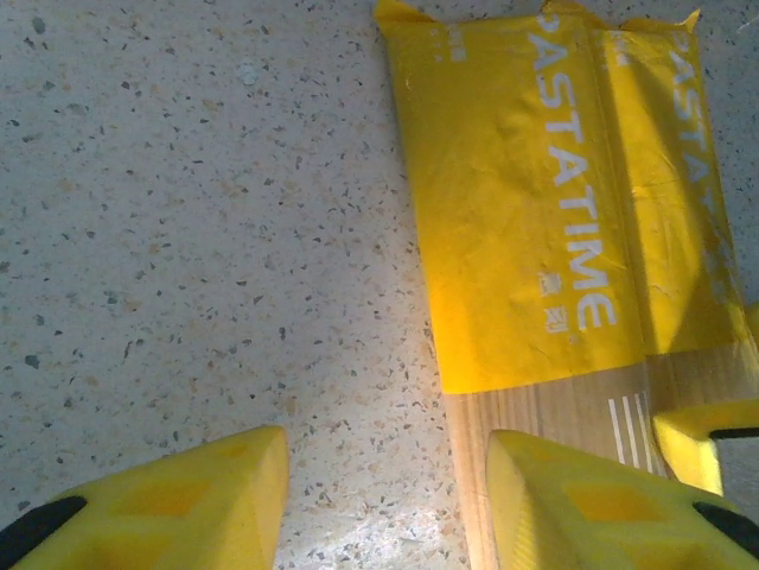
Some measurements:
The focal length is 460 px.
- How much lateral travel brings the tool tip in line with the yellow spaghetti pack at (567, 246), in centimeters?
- It comes to 6.6 centimeters right.
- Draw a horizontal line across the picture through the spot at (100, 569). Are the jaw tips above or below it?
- The jaw tips appear above the spot at (100, 569) in the picture.
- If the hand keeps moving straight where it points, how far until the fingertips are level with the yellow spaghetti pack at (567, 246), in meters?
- I'd say 0.090 meters.
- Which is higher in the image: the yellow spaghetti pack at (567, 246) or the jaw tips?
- The yellow spaghetti pack at (567, 246) is higher in the image.
